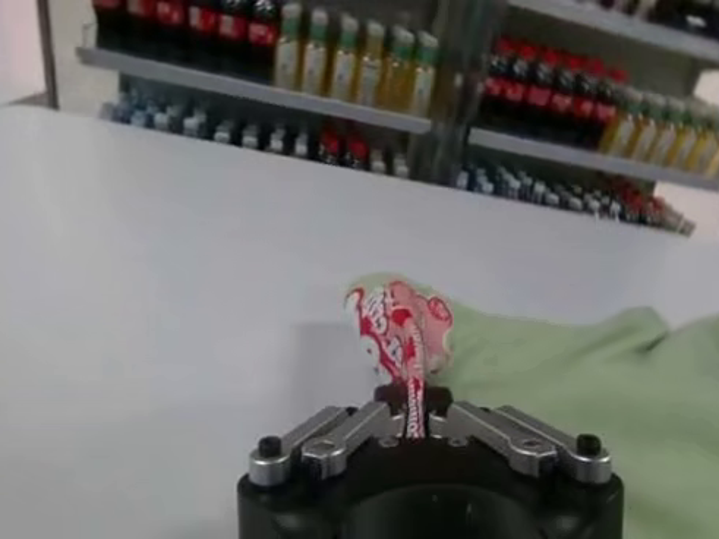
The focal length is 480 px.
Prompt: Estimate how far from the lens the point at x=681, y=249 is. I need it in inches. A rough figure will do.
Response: 22 inches.

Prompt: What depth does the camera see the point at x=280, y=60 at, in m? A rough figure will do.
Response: 1.25 metres.

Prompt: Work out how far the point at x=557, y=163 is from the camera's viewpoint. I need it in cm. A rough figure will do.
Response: 169 centimetres.

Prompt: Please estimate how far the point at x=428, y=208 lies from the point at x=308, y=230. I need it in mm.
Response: 153 millimetres.

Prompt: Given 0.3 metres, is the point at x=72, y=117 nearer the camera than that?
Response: No.

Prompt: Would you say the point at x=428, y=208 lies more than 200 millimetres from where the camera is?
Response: Yes.

